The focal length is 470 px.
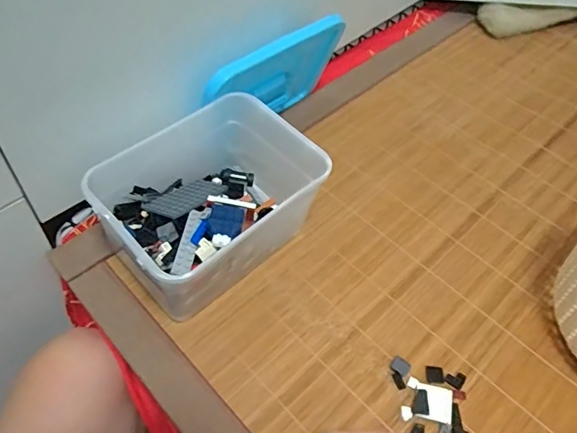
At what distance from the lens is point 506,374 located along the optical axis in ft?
1.609

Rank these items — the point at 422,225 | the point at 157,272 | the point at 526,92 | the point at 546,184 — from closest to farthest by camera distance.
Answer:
the point at 157,272 < the point at 422,225 < the point at 546,184 < the point at 526,92

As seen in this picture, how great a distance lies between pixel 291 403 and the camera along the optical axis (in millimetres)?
444

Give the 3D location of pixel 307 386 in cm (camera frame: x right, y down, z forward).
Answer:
(1.6, 16.6, 45.6)

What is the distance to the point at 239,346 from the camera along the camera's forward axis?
47.1 centimetres

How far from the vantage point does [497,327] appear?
523 mm

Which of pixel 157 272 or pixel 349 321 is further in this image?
pixel 349 321

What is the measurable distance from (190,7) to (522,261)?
0.479m

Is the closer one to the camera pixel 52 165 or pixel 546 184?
pixel 52 165

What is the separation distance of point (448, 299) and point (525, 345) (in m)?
0.085

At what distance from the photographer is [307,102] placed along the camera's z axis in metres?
0.702

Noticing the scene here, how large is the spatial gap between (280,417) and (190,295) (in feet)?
0.468

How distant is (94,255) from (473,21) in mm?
787

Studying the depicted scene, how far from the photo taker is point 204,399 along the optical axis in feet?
1.428

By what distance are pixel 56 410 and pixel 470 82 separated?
0.735 meters

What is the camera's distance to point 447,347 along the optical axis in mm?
502

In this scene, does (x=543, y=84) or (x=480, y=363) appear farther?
(x=543, y=84)

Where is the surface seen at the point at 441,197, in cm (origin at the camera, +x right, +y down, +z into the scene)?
(19.3, -2.4, 62.6)

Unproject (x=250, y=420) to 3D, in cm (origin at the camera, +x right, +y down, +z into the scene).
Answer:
(-3.7, 19.1, 42.9)

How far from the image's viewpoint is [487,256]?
0.581m

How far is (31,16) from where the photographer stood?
354 millimetres

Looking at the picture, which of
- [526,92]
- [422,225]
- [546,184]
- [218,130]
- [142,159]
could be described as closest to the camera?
[142,159]

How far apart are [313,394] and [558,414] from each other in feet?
0.776
